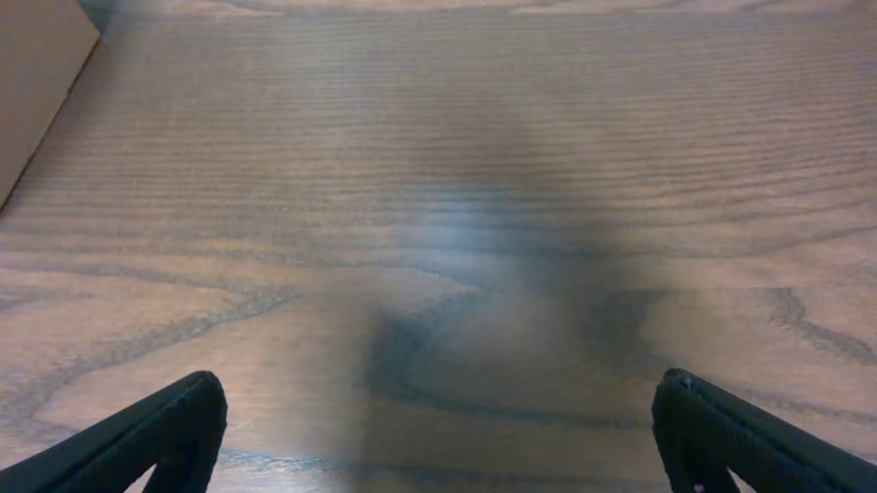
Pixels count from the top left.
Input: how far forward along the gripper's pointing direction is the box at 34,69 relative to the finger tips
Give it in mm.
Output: The approach-axis offset between the TCP and the box at 34,69 is 161 millimeters.
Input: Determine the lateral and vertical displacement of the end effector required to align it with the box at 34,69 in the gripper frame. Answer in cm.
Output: The sideways and vertical offset from the gripper's axis to the box at 34,69 is 19.8 centimeters left and 6.0 centimeters up.
